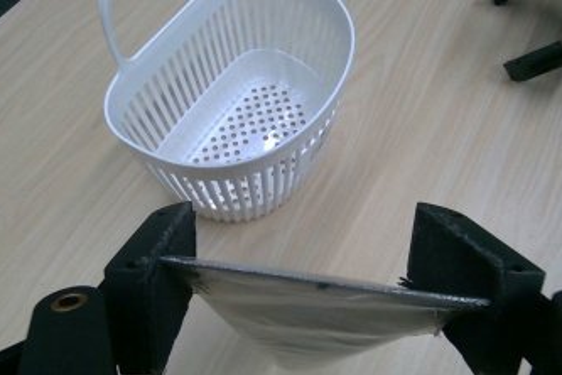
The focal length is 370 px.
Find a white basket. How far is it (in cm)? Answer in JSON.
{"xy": [223, 95], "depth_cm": 30.9}
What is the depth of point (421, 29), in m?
0.351
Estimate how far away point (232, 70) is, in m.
0.303
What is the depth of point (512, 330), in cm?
6.8
